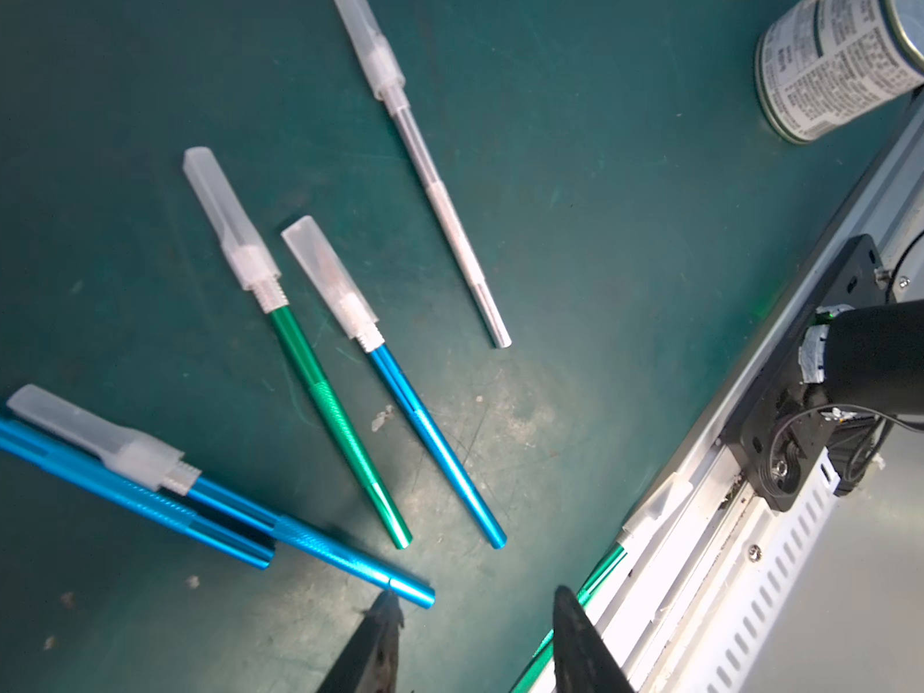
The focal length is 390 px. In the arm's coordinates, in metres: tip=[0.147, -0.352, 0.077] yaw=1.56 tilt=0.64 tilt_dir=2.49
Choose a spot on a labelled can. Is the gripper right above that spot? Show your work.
Labelled can: pixel (853, 64)
Spot straight below the gripper: (411, 509)
Error right in the image ~ 0.223 m
Error up in the image ~ 0.202 m
Image right, in the arm's axes = (cos(yaw), sin(yaw)) = (cos(1.56), sin(1.56)) = (0.011, 1.000)
Image up, in the arm's axes = (-sin(yaw), cos(yaw)) = (-1.000, 0.011)
Move = error right * image right + error up * image up = 0.223 * (0.011, 1.000) + 0.202 * (-1.000, 0.011) = (-0.200, 0.225) m
Target = tip + move = (0.147, -0.352) + (-0.200, 0.225) = (-0.053, -0.127) m
Distance to move = sqrt((-0.200)**2 + 0.225**2) = 0.301 m
Lined up (within 0.02 m)? 0.301 >= 0.02, so no
